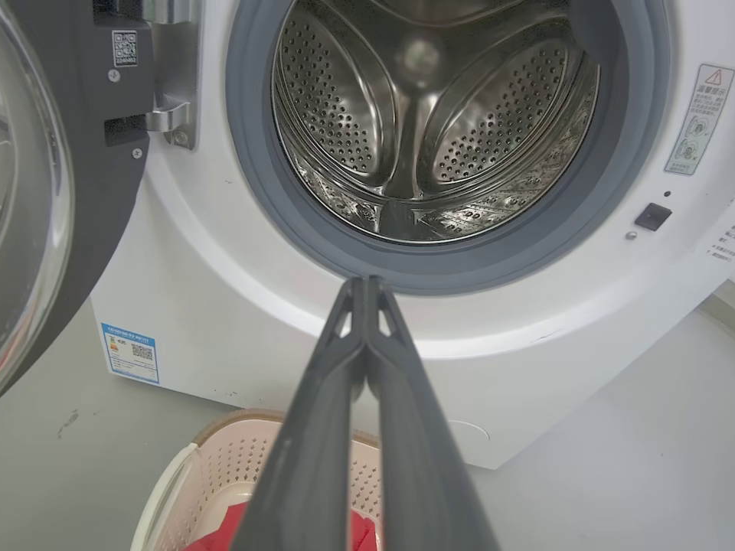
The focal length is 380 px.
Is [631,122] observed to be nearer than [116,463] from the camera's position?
Yes

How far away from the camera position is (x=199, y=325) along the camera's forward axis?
44.7 cm

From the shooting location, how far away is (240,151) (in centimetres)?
32.5

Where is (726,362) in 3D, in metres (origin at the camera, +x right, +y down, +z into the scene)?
(1.106, 0.269, 1.116)

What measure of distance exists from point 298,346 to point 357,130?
434 mm

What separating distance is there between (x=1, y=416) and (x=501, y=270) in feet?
2.135

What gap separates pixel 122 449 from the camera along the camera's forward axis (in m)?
0.500

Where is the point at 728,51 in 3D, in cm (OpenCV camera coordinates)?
(25.0, -15.5, 24.1)

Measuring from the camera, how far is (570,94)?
62.1 centimetres

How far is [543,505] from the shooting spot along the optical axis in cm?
61.4

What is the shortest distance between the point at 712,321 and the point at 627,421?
0.816m

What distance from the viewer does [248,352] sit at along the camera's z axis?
469 millimetres

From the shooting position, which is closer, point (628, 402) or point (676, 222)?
point (676, 222)

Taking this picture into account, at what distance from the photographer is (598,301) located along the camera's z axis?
1.244ft

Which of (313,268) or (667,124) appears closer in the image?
(667,124)

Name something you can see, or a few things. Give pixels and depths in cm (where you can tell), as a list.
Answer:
- red clothes [230,529]
- basket [223,467]: 45.6 cm
- drum [422,130]: 67.5 cm

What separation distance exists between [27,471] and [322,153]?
0.642 m

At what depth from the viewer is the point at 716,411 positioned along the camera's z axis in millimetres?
926
